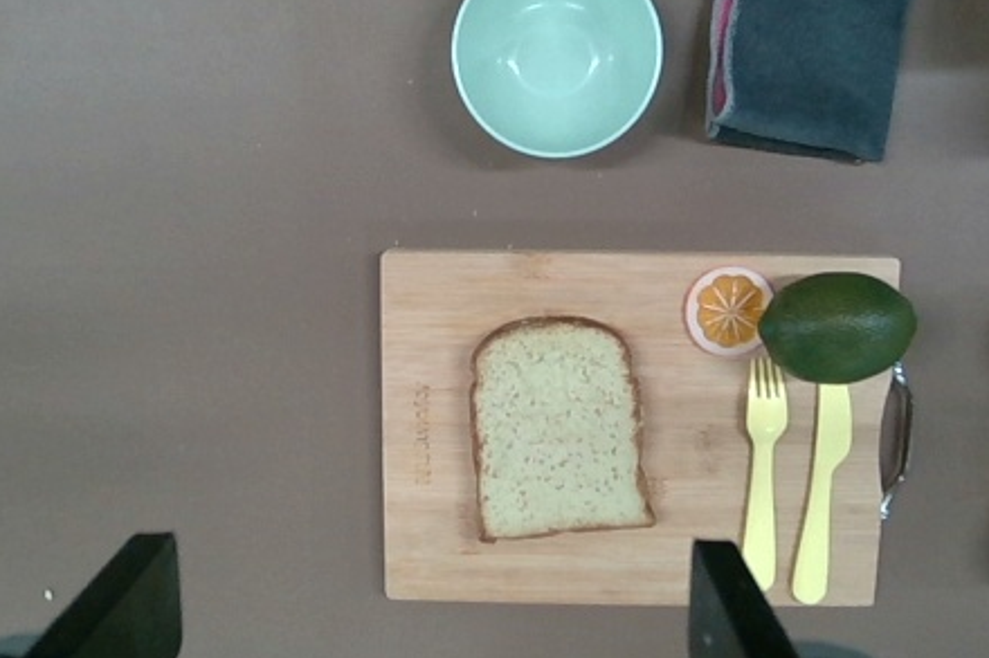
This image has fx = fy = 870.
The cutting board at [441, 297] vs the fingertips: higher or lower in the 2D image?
Higher.
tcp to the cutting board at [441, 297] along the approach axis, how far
Roughly 39.7 centimetres.
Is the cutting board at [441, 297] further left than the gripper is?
Yes.
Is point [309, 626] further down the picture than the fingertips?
Yes.
